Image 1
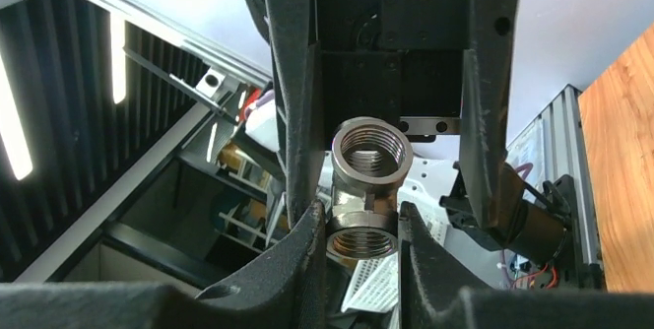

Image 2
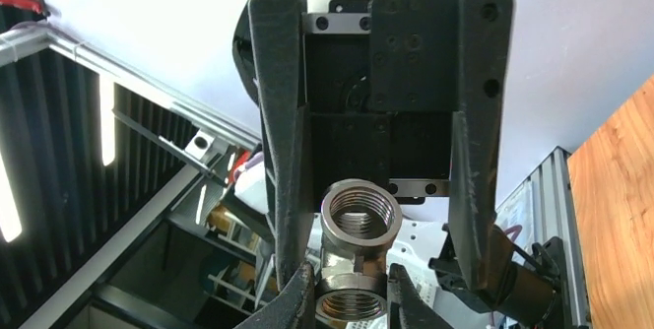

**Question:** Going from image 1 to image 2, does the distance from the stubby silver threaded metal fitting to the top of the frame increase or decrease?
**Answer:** increase

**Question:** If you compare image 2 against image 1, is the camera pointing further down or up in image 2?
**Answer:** up

